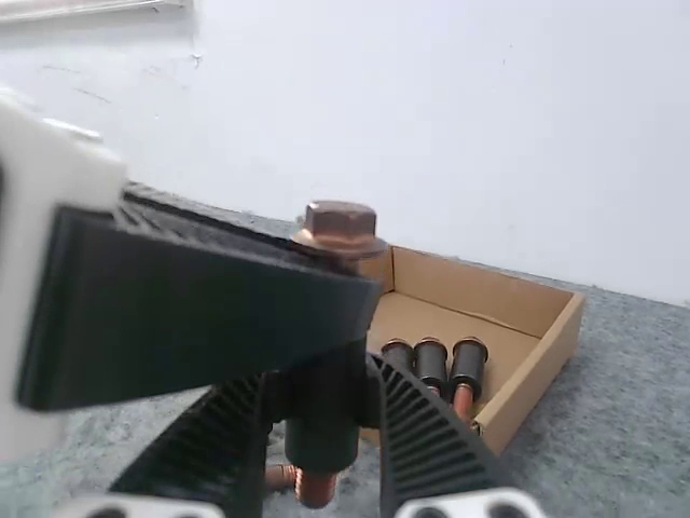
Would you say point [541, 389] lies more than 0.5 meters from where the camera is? No.
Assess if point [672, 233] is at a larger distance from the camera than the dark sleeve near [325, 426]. Yes.
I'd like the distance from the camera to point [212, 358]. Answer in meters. 0.080 meters, roughly.
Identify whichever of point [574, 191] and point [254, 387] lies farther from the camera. Point [574, 191] is the more distant one.
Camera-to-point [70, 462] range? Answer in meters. Roughly 0.215 meters from the viewpoint.
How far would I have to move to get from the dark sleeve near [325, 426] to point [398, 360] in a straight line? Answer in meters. About 0.152 meters.
